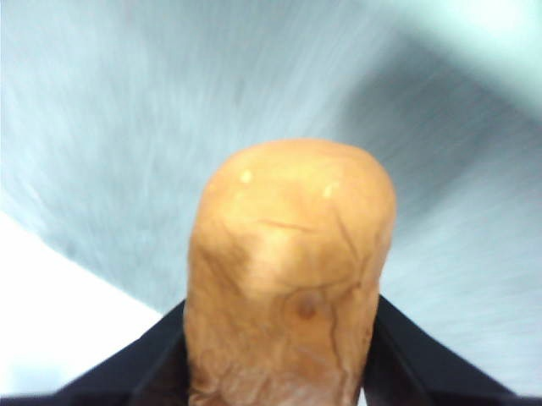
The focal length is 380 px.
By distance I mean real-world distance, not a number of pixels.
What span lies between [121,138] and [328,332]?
18.2 cm

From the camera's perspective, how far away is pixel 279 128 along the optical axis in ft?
0.65

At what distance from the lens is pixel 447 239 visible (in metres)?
0.20

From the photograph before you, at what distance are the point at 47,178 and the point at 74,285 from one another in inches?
2.77

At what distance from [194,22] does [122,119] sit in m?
0.07

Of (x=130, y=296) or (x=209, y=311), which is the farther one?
(x=130, y=296)

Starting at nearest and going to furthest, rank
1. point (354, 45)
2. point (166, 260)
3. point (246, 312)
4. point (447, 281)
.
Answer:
point (246, 312) < point (354, 45) < point (447, 281) < point (166, 260)

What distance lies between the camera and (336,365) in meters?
0.07

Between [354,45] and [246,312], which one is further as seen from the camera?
[354,45]

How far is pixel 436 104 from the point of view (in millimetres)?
184

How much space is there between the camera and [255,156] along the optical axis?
0.268 feet

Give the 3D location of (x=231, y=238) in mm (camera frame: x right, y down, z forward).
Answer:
(-9, 7, 72)

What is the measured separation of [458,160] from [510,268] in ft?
0.21

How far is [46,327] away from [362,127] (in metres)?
0.24

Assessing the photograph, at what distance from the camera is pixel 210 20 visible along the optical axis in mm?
190

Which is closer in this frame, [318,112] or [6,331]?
[318,112]

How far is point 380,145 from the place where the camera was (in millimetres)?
194

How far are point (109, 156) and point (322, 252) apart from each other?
184mm

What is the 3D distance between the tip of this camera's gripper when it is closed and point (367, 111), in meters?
0.11

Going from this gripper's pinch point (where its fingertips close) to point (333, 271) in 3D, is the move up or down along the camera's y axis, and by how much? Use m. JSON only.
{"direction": "up", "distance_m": 0.017}

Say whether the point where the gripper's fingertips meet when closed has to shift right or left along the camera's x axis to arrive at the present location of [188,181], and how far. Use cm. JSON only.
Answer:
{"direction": "left", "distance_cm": 5.1}

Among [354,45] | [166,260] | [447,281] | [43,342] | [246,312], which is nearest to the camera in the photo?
[246,312]

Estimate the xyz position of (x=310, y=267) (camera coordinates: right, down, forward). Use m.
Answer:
(0.006, 0.012, 0.070)

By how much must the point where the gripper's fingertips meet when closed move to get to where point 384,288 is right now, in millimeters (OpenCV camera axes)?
(59, 19, 91)

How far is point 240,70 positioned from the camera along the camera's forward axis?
19.4 centimetres

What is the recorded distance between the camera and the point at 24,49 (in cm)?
20.8

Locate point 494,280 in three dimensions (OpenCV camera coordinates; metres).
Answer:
(0.115, 0.042, 0.204)
